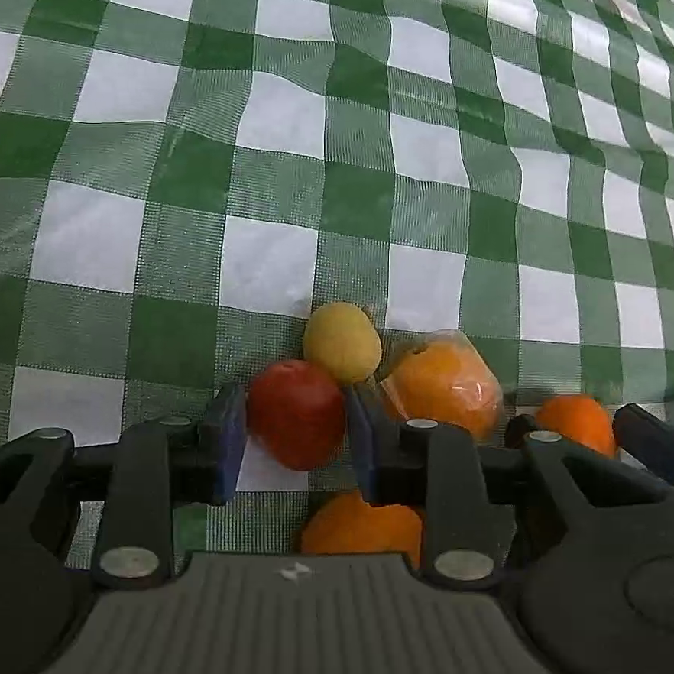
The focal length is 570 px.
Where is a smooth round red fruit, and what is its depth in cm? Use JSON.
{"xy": [296, 409], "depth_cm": 14.5}
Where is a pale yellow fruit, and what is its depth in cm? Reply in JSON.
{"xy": [343, 344], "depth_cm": 17.2}
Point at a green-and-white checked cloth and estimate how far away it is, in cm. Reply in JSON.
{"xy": [546, 54], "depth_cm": 28.0}
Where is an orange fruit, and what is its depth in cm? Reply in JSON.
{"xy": [576, 416], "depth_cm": 18.7}
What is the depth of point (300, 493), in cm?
16.9
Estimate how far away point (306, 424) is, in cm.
14.5
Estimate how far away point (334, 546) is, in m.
0.15
